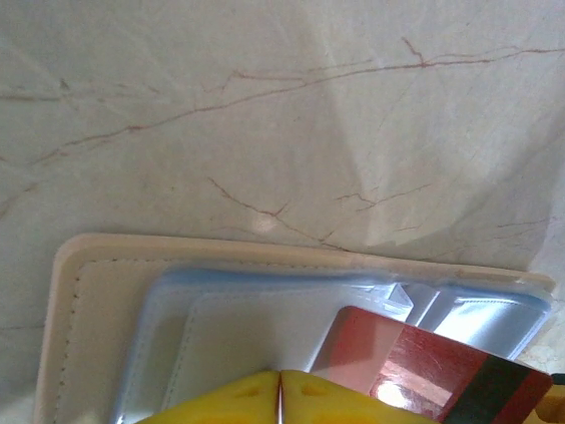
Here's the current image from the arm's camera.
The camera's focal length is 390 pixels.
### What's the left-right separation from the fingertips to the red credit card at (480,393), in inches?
right: 1.8

